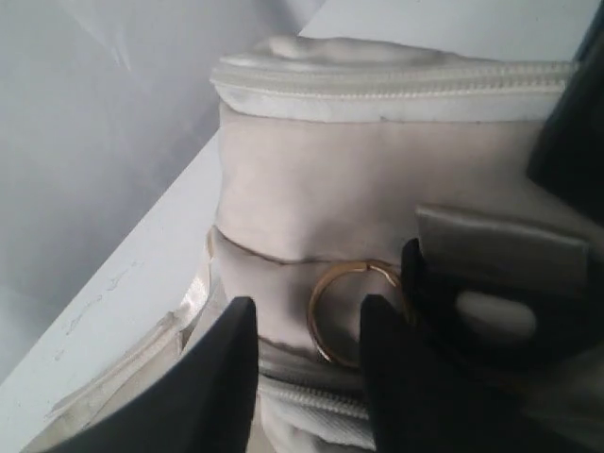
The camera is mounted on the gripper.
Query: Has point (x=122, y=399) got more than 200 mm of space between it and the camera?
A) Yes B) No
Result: A) Yes
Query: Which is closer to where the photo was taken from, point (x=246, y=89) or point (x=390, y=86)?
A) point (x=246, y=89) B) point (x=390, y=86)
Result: B) point (x=390, y=86)
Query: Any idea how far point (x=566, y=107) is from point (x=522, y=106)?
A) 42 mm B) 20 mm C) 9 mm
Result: C) 9 mm
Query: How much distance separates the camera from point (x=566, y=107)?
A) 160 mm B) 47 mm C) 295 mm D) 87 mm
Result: D) 87 mm
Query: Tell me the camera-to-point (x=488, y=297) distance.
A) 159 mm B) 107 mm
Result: B) 107 mm
